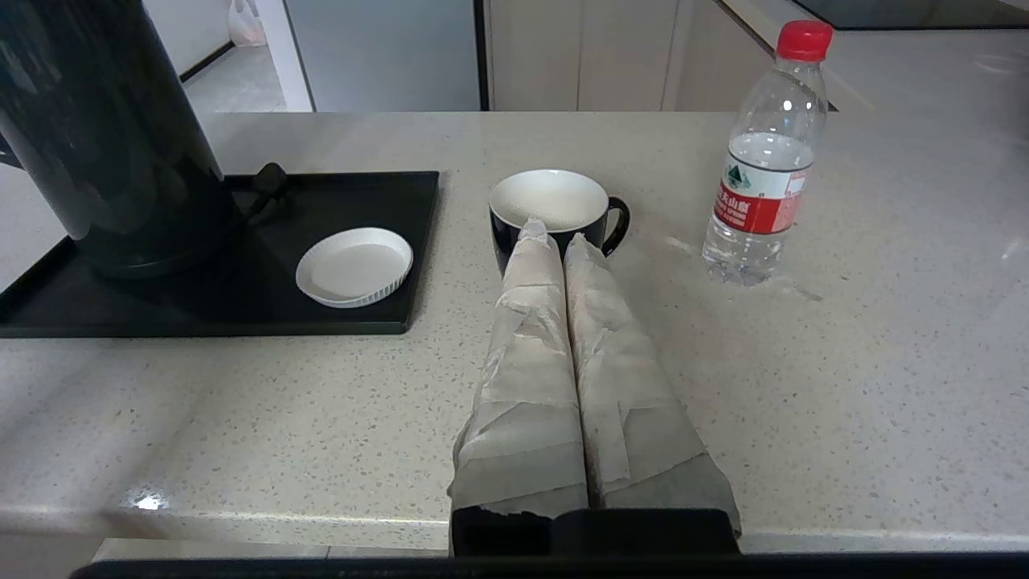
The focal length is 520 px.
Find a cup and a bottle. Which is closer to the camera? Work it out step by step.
Cup: pixel (555, 204), depth ≈ 43.9 cm
Bottle: pixel (763, 162), depth ≈ 38.5 cm
Depths: 38.5 < 43.9
Closer: bottle
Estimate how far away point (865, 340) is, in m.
0.405
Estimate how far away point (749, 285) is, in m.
0.454
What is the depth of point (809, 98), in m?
0.359
